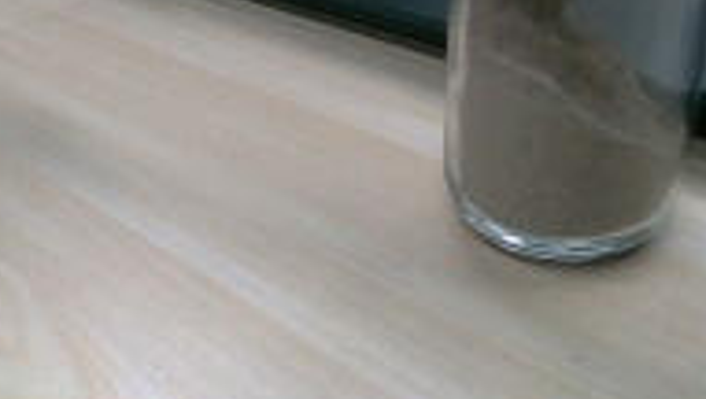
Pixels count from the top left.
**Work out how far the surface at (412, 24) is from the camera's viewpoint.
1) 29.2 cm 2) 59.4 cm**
1

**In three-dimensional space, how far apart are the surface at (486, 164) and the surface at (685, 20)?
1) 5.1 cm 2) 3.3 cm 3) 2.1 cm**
1

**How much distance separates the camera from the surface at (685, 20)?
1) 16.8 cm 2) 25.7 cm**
1

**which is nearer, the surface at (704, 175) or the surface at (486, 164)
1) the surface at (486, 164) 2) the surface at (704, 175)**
1

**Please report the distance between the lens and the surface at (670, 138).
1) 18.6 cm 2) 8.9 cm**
1

